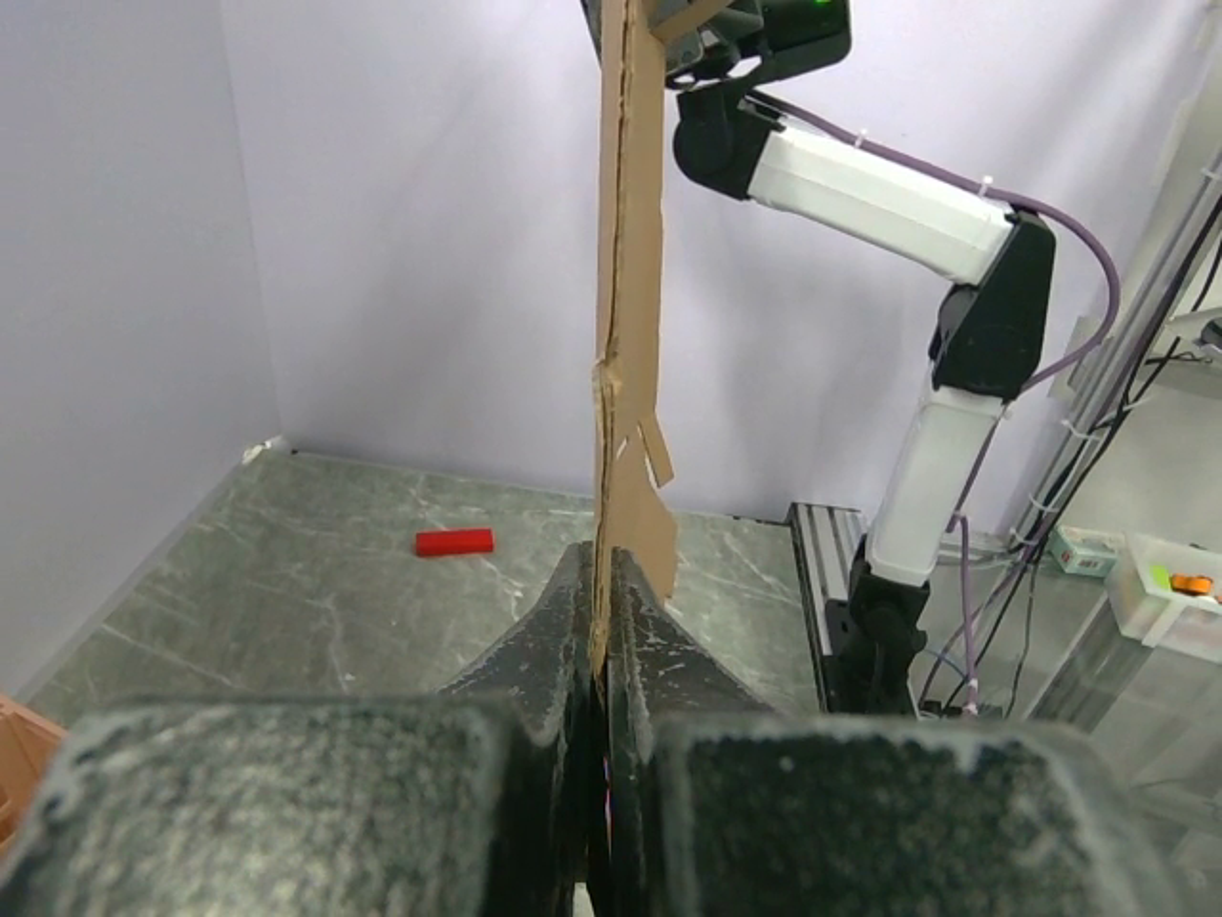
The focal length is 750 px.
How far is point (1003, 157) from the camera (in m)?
0.768
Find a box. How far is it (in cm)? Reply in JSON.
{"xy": [1083, 553], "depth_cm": 94.1}
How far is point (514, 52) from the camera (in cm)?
75.6
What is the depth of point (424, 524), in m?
0.894
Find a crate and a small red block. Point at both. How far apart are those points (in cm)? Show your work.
Crate: at (1156, 616), depth ~ 85.1 cm
Small red block: at (447, 543), depth ~ 85.3 cm
Difference across the image ~ 81.7 cm
Depth difference = 85.3 - 85.1 = 0.2 cm
Total distance = sqrt(difference across the image**2 + depth difference**2) = sqrt(81.7**2 + 0.2**2) = 81.7 cm
